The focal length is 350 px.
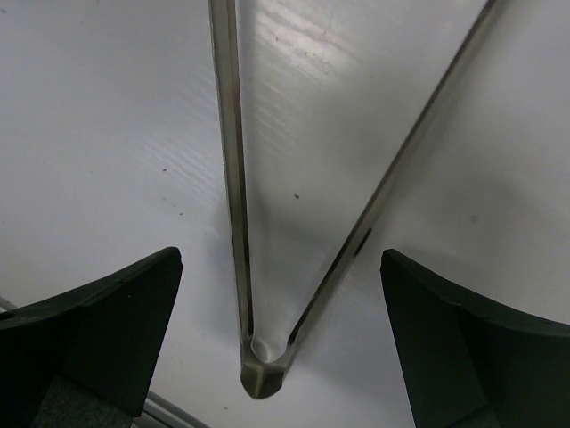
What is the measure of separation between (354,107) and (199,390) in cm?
18.2

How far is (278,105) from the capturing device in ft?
0.480

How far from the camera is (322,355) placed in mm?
183

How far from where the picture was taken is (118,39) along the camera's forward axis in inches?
5.84

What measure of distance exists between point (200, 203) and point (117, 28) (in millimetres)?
83

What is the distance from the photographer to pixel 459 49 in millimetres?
129

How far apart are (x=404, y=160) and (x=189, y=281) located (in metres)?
0.122

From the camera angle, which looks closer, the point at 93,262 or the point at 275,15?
the point at 275,15

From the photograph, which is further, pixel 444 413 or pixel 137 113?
pixel 137 113

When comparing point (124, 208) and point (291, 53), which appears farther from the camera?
point (124, 208)

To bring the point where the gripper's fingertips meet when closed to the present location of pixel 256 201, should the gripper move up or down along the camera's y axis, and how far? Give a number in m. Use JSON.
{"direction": "up", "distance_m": 0.024}

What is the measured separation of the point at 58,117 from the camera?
0.541ft

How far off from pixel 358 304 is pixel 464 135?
3.52 inches

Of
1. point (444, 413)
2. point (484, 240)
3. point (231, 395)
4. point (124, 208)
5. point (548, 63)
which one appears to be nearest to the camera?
point (444, 413)

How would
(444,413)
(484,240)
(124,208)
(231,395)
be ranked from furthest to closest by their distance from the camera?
(231,395) → (124,208) → (484,240) → (444,413)

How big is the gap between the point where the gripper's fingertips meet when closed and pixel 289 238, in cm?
1.8

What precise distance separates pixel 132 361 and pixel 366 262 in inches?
4.05

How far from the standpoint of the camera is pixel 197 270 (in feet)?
0.589

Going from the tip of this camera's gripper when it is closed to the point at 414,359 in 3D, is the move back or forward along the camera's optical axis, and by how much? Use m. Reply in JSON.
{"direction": "back", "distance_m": 0.040}

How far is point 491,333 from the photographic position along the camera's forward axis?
66 millimetres

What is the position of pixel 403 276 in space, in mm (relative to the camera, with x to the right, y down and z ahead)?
(38, 22, 120)

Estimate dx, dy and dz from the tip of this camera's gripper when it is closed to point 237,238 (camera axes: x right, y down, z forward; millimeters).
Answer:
(-21, -6, 21)

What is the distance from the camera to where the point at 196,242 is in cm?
17.4

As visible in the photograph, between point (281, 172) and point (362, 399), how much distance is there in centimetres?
13.1

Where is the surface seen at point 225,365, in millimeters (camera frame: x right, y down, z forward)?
(-38, 87, 197)

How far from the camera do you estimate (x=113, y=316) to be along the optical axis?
0.314 feet

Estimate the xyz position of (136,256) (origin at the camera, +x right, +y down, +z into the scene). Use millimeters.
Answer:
(-82, 24, 183)
